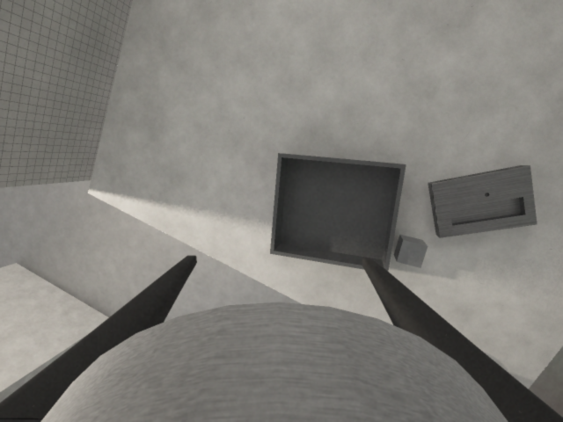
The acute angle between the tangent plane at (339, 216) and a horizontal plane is 0 degrees.
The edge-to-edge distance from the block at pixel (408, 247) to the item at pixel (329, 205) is 1.0 cm.
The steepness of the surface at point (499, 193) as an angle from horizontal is 0 degrees.
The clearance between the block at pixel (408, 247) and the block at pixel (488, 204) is 1.9 cm.
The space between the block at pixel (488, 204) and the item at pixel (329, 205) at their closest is 3.9 cm.
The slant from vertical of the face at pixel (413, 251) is 90 degrees.
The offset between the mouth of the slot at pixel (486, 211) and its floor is 1.1 cm.
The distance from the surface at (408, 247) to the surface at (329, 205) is 12.8 cm.
